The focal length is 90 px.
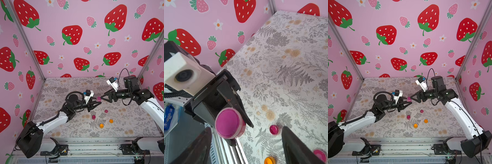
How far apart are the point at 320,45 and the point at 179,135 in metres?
0.974

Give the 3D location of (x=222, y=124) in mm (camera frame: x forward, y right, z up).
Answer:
(114, -30, -48)

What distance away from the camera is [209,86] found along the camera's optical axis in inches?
6.53

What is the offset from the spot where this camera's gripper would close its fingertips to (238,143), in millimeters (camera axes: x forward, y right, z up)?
(328, -35, -213)

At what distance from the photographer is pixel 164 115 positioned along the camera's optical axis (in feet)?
2.441

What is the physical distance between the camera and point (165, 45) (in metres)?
0.111

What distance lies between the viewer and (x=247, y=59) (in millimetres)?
635

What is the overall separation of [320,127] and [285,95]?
14.9 cm

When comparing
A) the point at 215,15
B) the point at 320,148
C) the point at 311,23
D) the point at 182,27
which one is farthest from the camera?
the point at 215,15

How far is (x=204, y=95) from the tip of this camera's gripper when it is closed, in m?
0.100

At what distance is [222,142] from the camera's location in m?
0.463

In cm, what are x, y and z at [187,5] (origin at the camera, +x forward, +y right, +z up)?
(49.7, -32.0, 39.0)

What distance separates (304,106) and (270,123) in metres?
0.144

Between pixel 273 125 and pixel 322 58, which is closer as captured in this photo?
pixel 273 125

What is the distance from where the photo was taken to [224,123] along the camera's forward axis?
0.113m

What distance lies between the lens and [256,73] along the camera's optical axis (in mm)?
542

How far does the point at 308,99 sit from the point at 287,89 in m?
0.086

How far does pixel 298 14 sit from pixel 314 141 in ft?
2.138

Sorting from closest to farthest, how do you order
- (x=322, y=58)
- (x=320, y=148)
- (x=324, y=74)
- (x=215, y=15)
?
(x=320, y=148), (x=324, y=74), (x=322, y=58), (x=215, y=15)

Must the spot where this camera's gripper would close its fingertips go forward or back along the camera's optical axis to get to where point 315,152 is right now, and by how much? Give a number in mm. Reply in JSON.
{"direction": "forward", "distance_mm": 188}

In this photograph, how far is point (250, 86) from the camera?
0.529m

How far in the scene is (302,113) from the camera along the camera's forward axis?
13.73 inches

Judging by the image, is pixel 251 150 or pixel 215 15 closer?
pixel 251 150

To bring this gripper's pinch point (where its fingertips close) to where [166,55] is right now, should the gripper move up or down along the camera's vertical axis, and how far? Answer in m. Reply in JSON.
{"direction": "up", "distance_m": 0.078}

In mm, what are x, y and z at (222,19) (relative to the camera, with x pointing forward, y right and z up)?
(609, -160, 393)

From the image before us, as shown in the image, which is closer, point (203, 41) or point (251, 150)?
point (251, 150)

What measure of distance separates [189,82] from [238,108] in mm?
75
